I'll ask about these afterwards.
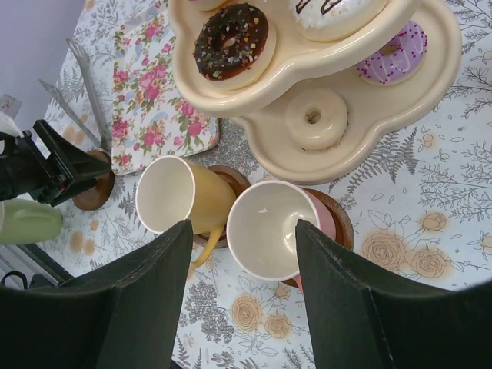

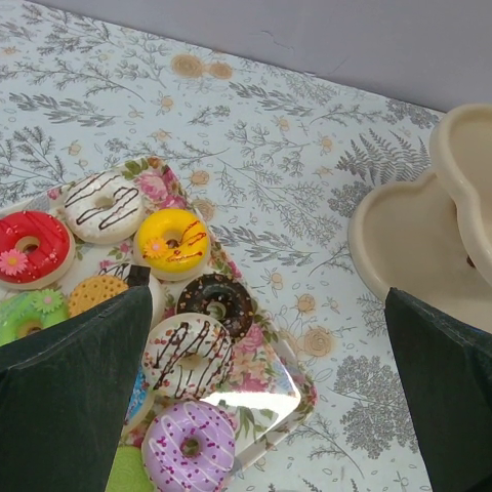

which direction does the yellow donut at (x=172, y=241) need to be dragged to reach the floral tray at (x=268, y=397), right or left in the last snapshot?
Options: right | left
right
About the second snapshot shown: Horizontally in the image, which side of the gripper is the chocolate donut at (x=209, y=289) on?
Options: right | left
left
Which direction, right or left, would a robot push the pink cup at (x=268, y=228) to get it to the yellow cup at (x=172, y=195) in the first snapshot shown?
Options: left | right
left
